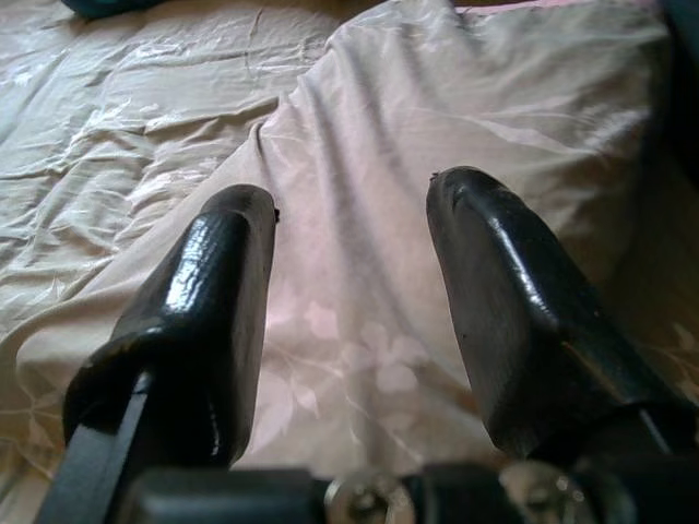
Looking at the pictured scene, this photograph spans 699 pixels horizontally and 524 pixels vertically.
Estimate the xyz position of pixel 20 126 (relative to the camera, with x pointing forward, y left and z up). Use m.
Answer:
(0.766, 0.564, 0.234)

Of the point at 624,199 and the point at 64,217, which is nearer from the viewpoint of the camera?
the point at 624,199

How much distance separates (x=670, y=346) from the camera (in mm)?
339

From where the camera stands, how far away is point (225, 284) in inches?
2.46

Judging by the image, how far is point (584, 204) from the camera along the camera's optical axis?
294 mm

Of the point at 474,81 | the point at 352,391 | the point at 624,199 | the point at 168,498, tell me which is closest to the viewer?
the point at 168,498

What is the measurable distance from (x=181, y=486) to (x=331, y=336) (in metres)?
0.209

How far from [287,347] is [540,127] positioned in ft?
0.830

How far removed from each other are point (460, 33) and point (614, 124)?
20.1cm

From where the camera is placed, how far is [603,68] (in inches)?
14.13

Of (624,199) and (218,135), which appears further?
(218,135)

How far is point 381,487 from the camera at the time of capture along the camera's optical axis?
0.050m

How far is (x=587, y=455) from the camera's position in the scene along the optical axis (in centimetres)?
6.5

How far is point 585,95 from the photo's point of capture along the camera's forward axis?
0.347m

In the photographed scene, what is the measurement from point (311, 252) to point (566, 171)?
0.613 ft

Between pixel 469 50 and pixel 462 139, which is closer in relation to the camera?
pixel 462 139

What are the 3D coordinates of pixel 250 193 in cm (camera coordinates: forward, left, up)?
(8.5, 1.8, 1.3)

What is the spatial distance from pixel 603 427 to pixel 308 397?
0.618ft

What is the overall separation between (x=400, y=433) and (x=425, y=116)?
27.5 cm

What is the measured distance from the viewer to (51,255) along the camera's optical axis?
1.807ft

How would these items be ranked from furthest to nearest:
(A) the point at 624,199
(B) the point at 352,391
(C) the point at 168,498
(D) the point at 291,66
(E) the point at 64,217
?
(D) the point at 291,66, (E) the point at 64,217, (A) the point at 624,199, (B) the point at 352,391, (C) the point at 168,498

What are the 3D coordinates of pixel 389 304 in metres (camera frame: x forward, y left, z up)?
(0.260, -0.026, -0.026)

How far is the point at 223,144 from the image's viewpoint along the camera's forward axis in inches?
24.94
